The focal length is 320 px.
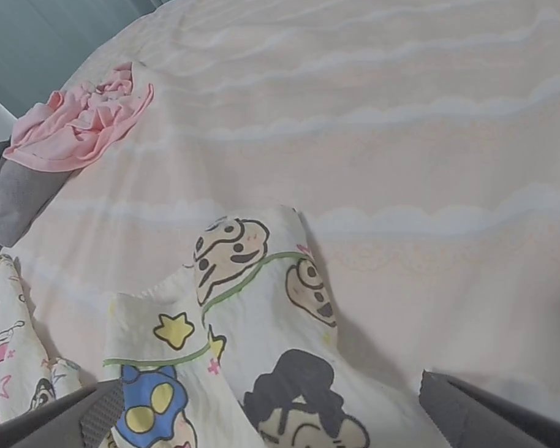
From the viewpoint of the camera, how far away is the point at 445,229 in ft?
0.428

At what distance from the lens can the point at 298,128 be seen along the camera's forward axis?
212mm

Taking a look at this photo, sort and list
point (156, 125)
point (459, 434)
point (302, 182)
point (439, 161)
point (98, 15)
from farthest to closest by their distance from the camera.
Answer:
1. point (98, 15)
2. point (156, 125)
3. point (302, 182)
4. point (439, 161)
5. point (459, 434)

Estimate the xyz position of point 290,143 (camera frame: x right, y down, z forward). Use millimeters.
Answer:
(7, -53, 206)

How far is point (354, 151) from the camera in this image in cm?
17.9

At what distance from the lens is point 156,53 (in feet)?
1.706

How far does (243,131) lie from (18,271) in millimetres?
303

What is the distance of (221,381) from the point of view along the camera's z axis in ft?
0.397

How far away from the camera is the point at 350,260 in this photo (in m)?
0.142

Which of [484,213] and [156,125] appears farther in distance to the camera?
[156,125]

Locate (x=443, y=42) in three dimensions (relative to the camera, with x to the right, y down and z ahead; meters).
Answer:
(0.121, -0.132, 0.200)

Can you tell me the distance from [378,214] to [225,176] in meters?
0.108

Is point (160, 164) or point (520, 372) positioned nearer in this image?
point (520, 372)

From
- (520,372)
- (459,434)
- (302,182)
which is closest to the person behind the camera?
(459,434)

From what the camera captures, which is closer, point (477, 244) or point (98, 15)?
point (477, 244)

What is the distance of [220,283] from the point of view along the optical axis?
0.139 m

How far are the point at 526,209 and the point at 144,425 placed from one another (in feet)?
0.617

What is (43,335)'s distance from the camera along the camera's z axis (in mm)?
204

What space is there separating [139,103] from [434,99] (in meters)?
0.359

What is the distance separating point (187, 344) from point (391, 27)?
0.284 meters

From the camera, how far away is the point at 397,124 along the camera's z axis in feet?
0.578

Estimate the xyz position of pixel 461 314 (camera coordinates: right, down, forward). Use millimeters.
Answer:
(68, 34, 108)

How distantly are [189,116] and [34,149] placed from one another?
25.1cm
